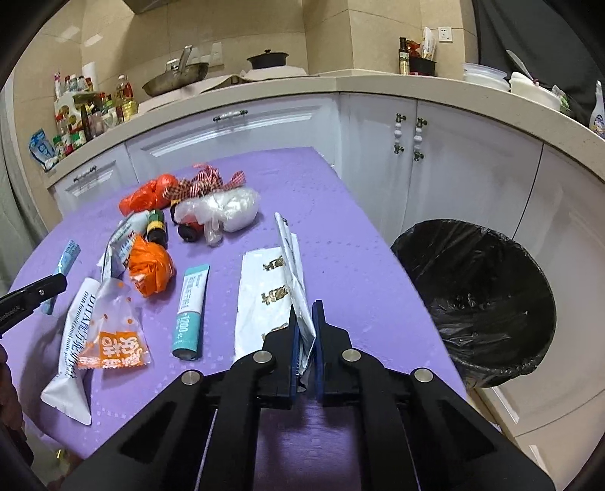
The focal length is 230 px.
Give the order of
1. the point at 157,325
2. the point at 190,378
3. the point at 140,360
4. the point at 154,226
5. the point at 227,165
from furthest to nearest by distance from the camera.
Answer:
the point at 227,165 > the point at 154,226 > the point at 157,325 > the point at 140,360 > the point at 190,378

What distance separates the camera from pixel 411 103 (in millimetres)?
460

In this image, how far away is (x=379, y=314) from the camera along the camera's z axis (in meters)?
0.14

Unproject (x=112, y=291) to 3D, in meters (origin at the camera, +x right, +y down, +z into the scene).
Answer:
(-0.140, 0.027, 0.124)

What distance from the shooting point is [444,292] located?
1.281ft

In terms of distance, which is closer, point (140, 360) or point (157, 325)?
point (140, 360)

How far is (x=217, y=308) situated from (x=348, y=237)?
0.12 m

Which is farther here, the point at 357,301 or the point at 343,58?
the point at 343,58

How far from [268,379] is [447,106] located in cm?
58.4

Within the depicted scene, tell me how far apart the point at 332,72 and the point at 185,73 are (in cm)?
66.8

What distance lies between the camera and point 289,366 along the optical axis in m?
0.08

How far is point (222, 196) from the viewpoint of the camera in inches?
8.09

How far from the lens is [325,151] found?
34.84 inches

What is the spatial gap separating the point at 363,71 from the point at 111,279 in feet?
3.56

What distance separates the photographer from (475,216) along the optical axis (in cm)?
41.9

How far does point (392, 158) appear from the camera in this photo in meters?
0.63

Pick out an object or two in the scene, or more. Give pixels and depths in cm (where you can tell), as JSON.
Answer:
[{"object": "blue tube", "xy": [68, 257]}, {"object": "silver foil packet", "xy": [261, 302], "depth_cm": 14.6}, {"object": "clear bag", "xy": [227, 212]}, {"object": "printed sachet", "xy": [114, 329], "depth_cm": 11.6}, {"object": "teal-capped tube", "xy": [191, 310], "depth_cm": 14.1}, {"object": "black bag", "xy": [480, 302], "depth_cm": 33.8}]

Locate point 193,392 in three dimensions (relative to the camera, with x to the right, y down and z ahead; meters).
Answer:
(-0.035, 0.043, 0.058)
